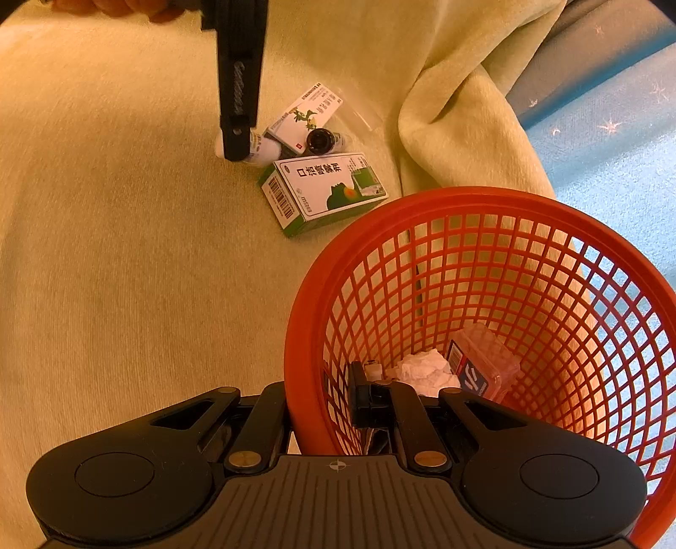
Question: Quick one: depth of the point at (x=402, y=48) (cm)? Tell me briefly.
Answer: 41.4 centimetres, roughly.

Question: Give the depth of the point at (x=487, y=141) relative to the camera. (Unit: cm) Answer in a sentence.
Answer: The depth is 39.8 centimetres.

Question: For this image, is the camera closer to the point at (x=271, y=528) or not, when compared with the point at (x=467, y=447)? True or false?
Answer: true

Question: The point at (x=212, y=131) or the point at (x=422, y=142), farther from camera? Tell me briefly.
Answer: The point at (x=422, y=142), by depth.

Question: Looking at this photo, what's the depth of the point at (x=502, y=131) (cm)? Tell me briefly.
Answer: Maybe 37.7 centimetres.

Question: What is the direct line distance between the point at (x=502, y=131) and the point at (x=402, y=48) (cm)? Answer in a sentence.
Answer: It comes to 22.7 centimetres.

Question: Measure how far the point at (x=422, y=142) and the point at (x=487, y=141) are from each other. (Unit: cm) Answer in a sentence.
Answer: I'd say 11.7 centimetres.

